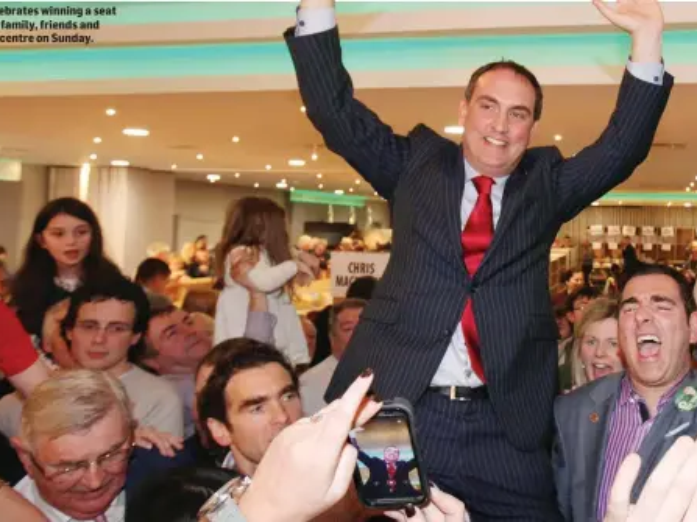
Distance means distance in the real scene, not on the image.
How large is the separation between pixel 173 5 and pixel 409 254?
411 cm

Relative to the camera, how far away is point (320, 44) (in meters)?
1.97

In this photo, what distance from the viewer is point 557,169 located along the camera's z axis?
6.68 feet

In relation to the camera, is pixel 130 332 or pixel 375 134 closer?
pixel 375 134

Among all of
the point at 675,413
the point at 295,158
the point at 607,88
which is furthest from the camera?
the point at 295,158

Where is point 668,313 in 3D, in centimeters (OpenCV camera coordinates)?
(77, 13, 206)

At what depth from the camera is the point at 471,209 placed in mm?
1982

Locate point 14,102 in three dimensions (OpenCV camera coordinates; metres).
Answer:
(-2.61, -1.25, 7.11)

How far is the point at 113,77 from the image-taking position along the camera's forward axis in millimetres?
6358

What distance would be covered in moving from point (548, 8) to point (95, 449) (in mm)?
3558

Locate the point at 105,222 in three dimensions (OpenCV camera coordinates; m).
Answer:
(-4.26, -0.69, 15.78)

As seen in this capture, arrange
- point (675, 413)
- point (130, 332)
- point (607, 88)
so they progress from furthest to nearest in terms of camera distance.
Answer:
1. point (607, 88)
2. point (130, 332)
3. point (675, 413)

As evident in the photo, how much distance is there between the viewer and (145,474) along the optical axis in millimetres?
2196

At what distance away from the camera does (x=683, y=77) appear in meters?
5.21

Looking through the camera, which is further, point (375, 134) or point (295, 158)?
point (295, 158)

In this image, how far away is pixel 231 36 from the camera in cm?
527

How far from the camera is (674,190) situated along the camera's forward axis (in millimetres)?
16952

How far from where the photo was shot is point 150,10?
564 centimetres

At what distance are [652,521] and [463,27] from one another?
4.40 m

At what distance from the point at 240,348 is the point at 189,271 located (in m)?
9.99

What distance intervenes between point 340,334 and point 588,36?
8.34 feet

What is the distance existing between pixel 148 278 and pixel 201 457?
391 centimetres

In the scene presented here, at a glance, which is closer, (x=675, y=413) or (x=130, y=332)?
(x=675, y=413)
